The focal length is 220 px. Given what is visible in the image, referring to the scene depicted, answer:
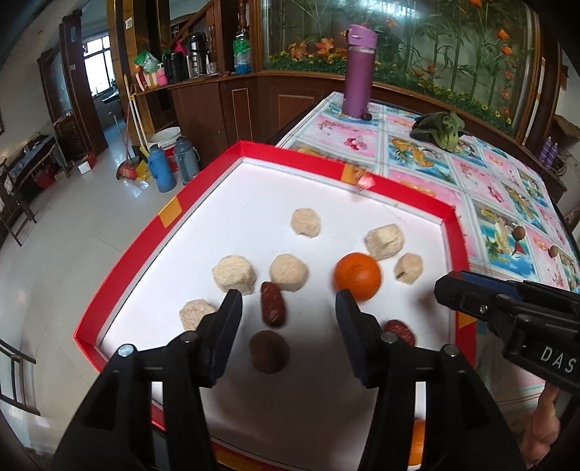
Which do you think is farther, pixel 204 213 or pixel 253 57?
pixel 253 57

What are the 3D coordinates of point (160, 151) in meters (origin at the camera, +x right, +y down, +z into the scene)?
(-0.841, -0.578, 1.224)

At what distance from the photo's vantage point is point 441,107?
0.836 m

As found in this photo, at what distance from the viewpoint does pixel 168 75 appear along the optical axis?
0.994 m

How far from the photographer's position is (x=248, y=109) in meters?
1.209

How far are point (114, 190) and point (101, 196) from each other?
0.469ft

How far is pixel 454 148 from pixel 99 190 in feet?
7.990

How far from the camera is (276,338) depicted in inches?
4.41

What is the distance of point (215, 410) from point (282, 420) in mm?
39

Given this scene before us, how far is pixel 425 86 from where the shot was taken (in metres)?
0.845

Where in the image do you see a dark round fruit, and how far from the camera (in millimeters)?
(269, 350), 107 millimeters

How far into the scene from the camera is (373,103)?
50.6 cm

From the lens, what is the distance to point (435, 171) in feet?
0.938

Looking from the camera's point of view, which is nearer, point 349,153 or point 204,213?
point 204,213

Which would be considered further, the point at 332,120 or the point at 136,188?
the point at 136,188

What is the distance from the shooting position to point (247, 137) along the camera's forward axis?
1.360 metres

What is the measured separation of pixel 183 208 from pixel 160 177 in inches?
56.40

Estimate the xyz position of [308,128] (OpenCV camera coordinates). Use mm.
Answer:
(34, -184, 338)

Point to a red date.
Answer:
(273,303)

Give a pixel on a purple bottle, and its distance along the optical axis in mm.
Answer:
(357, 87), 369 mm

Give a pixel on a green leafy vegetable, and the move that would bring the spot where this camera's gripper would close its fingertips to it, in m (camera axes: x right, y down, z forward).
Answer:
(440, 127), offset (0.295, -0.250, 0.184)

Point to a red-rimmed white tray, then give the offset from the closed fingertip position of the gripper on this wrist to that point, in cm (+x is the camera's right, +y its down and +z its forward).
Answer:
[170, 214], offset (-9.8, -5.5, 3.7)
